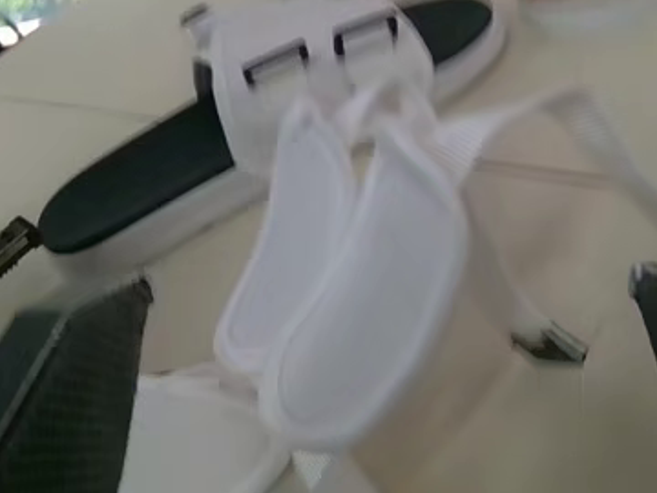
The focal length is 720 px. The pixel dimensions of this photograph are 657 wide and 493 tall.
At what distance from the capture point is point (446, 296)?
5.10 inches

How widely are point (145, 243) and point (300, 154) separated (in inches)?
6.68

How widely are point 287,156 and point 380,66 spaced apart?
5.60 inches

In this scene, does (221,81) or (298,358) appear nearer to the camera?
(298,358)

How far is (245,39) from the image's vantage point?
34.5cm

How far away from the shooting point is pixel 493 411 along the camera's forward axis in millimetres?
218

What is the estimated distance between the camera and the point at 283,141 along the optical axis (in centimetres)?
21.4

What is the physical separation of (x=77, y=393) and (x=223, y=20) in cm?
32.3

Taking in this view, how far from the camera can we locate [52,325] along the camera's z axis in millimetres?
75

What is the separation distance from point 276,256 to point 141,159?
210 millimetres

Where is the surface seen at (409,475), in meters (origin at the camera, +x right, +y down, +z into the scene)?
(0.024, 0.069, 0.214)

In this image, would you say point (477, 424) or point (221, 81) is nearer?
point (477, 424)

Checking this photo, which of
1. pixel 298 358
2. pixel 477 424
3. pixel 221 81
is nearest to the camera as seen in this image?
pixel 298 358

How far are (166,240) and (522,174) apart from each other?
173mm

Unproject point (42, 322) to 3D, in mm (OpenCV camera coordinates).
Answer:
(-30, 8, 76)

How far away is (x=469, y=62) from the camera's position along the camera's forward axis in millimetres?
354

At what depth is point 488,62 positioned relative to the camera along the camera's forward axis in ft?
1.195

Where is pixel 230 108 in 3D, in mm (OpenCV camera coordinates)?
(-45, -64, 330)

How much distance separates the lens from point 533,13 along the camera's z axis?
1.238 feet

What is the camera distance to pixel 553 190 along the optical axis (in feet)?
0.914

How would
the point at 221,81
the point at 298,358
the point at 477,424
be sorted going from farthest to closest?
the point at 221,81 > the point at 477,424 > the point at 298,358

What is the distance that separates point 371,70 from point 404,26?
2.9 cm
